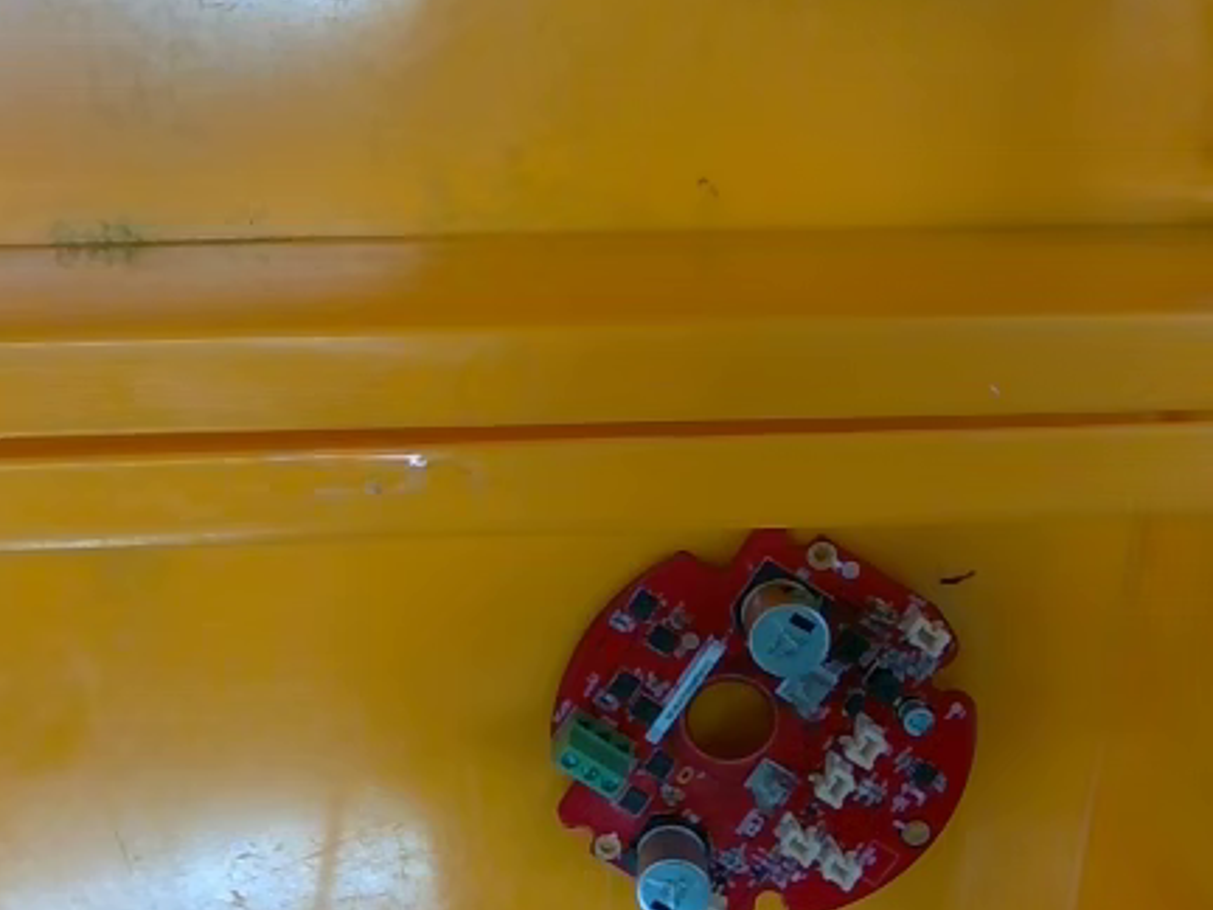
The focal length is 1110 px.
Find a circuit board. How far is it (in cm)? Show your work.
Position in the image: (854, 756)
Opposite edges: (585, 635), (947, 816)
Size in pixels = sqrt((947 - 585)^2 + (816 - 635)^2) = 405 px
Physical size ≈ 9.2 cm
Depth = focal length * physical size / size in pixels = 1110 * 9.2 / 405 = 25.2 cm
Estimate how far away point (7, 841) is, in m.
0.26
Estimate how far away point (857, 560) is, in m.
0.24
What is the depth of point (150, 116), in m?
0.21
